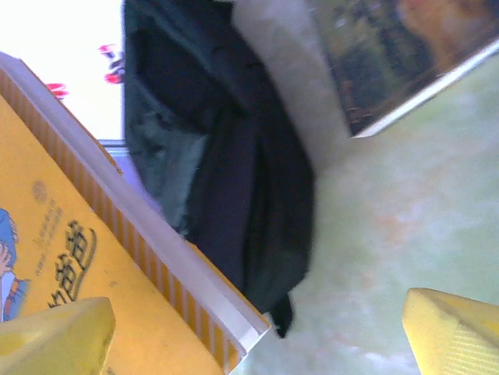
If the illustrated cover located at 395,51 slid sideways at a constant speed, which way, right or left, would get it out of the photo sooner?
right
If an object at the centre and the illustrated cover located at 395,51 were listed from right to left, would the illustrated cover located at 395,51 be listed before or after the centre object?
before
